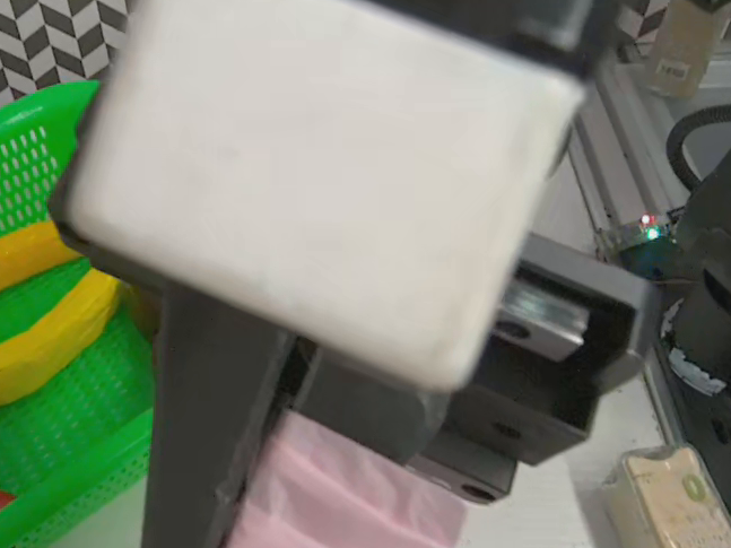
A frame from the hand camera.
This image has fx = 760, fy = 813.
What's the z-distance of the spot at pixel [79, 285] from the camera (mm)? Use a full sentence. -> The z-distance from the camera to the spot at pixel [79, 285] is 472 millimetres.
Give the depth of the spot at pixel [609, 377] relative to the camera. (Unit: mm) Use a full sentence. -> In this image, the depth of the spot at pixel [609, 377] is roughly 132 millimetres.
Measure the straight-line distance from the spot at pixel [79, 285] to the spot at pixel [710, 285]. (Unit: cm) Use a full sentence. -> The real-world distance between the spot at pixel [79, 285] and the spot at pixel [710, 285] is approximately 37.6 centimetres.
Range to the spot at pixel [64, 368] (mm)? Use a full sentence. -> The estimated depth of the spot at pixel [64, 368] from the camera is 470 millimetres.
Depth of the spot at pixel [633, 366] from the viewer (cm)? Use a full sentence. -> Along the camera's viewing axis, the spot at pixel [633, 366] is 12.8 centimetres out.
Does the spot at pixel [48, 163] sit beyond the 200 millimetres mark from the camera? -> yep
